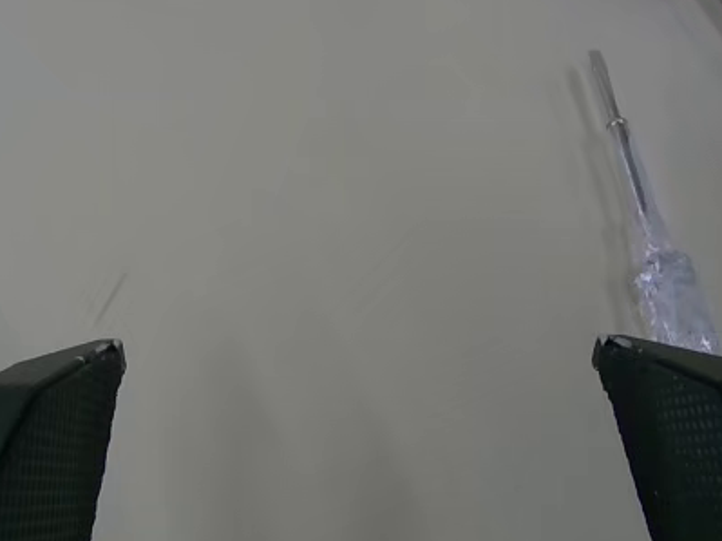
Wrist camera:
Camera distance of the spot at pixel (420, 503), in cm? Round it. About 15 cm from the camera.
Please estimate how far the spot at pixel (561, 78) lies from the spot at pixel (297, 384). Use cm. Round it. About 12 cm.
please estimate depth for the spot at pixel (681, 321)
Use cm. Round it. The camera is 18 cm from the spot at pixel (681, 321).
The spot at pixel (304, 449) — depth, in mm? About 155 mm.
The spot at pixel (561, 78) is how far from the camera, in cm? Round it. 21 cm, roughly.
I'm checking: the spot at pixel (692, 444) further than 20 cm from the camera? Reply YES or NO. NO.
